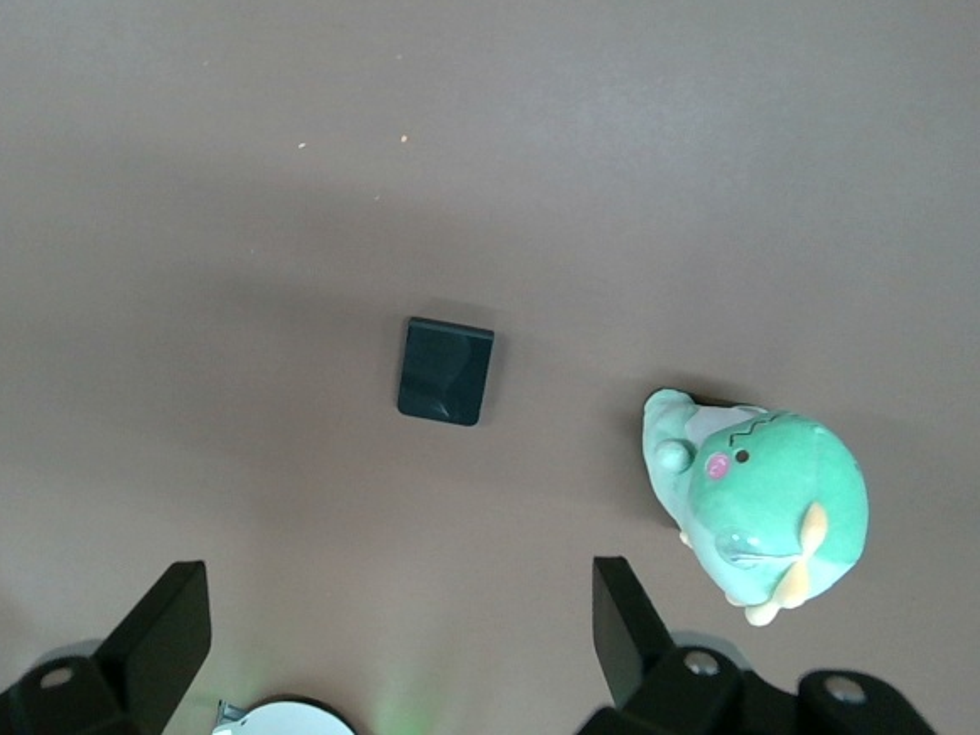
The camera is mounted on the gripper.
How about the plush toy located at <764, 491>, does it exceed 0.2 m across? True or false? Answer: False.
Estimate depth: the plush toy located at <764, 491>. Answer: 0.379 m.
